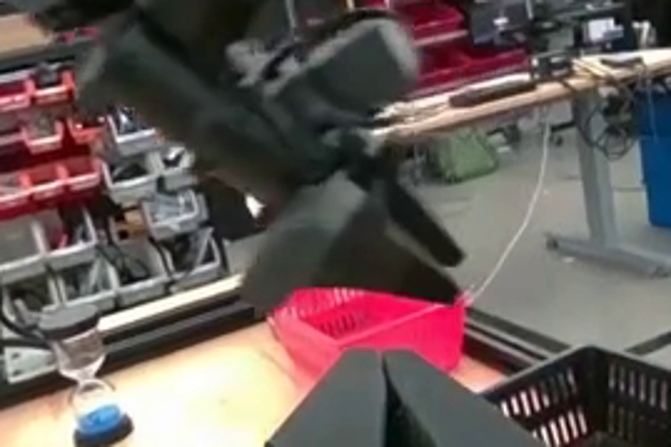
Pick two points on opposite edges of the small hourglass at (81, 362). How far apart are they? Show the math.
Actual size: about 10.7 cm
Edges: (65, 307), (107, 445)
Apparent size = sqrt((107 - 65)^2 + (445 - 307)^2) = 144 px
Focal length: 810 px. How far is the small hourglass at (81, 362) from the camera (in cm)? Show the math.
Depth = focal length * actual size / apparent size = 810 * 10.7 / 144 = 60.2 cm
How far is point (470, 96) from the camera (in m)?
2.73
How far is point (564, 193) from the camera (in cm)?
402.9
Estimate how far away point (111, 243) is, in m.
2.43
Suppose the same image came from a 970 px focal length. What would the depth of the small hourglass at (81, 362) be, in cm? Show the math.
Depth = focal length * actual size / apparent size = 970 * 10.7 / 144 = 72.1 cm
